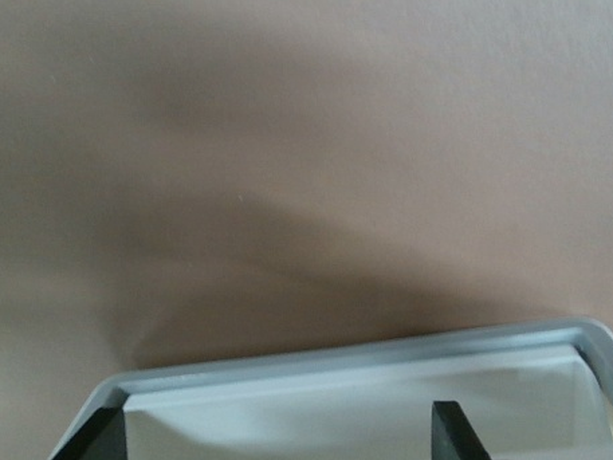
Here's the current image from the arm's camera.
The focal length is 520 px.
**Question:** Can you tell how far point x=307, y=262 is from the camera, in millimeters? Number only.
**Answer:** 274

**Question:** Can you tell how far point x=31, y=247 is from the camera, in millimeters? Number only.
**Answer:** 287

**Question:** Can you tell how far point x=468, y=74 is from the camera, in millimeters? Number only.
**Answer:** 227

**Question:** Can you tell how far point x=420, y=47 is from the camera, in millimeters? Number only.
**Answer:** 224

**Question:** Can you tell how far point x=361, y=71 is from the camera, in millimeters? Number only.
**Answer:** 231

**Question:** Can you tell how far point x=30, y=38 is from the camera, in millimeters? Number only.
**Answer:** 239

